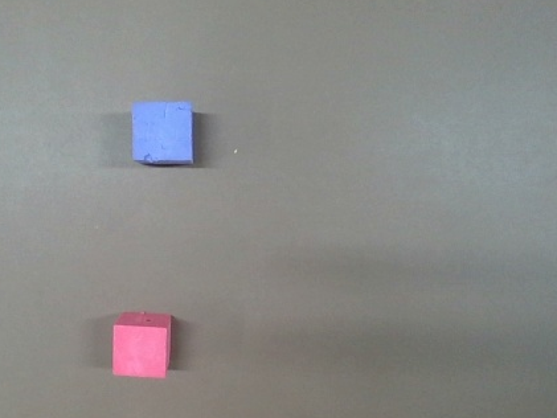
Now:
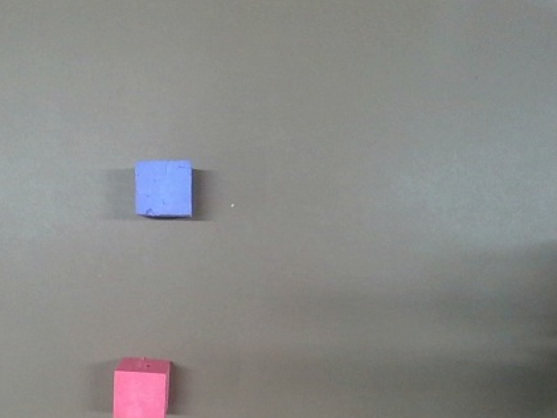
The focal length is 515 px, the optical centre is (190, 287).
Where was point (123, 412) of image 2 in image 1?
[123, 367]
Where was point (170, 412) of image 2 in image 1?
[171, 367]
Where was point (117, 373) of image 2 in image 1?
[116, 328]
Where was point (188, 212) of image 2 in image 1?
[188, 158]
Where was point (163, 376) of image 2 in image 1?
[164, 331]
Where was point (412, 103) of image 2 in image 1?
[429, 38]
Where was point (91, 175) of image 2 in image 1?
[86, 120]
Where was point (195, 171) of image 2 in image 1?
[195, 114]
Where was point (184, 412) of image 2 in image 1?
[186, 367]
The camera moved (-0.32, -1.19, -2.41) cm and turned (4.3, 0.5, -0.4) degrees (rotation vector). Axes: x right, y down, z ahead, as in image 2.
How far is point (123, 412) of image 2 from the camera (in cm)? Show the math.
Match in image 1: (123, 367)
Lens distortion: small
Without the rotation = (123, 367) rotated by (-4.3, -0.5, 0.4) degrees = (117, 407)
Shift in x = 117 - 123 = -6 px, too small to triangulate
Estimated depth: about 59.3 cm
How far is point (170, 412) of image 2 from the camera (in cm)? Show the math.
Match in image 1: (171, 367)
Lens distortion: small
Without the rotation = (171, 367) rotated by (-4.3, -0.5, 0.4) degrees = (165, 407)
Shift in x = 165 - 170 = -5 px, too small to triangulate
Estimated depth: about 64.9 cm
